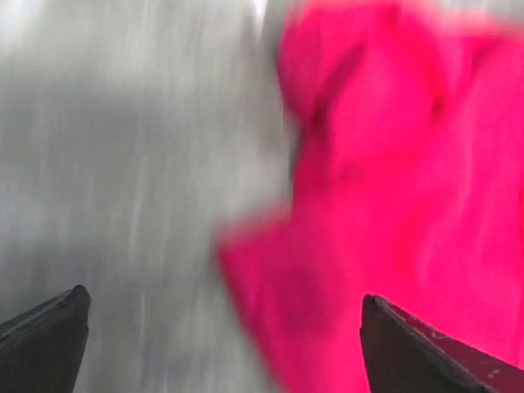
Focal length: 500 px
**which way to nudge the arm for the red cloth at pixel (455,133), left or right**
right

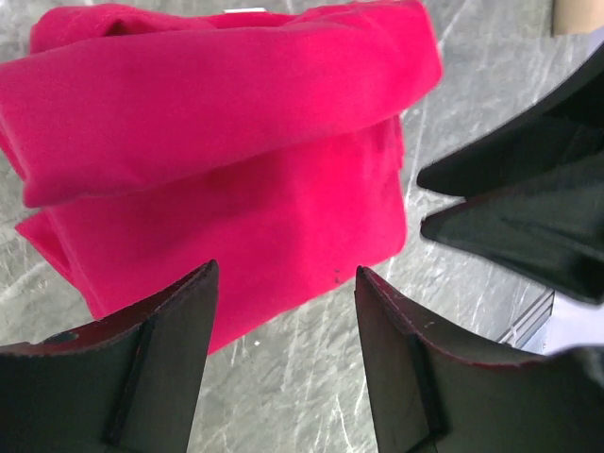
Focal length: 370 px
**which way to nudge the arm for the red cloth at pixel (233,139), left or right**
left

